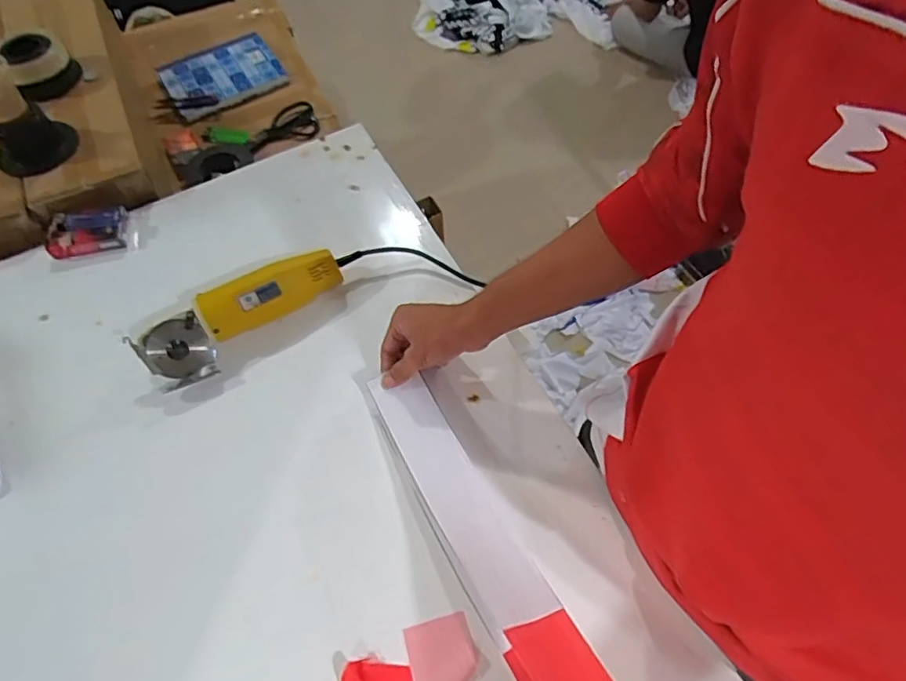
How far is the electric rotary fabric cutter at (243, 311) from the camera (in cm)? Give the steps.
Edges: (148, 369), (334, 257)
Actual size across the view ≈ 26.6 cm
Size in the image = sqrt((334 - 148)^2 + (369 - 257)^2) = 217 px
Focal length ≈ 570 px
Depth = focal length * actual size / size in the image = 570 * 26.6 / 217 = 69.9 cm
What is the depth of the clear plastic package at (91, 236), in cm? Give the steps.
Edges: (46, 238), (127, 228)
Actual size across the view ≈ 11.2 cm
Size in the image = sqrt((127 - 46)^2 + (238 - 228)^2) = 82 px
Depth = focal length * actual size / size in the image = 570 * 11.2 / 82 = 77.9 cm
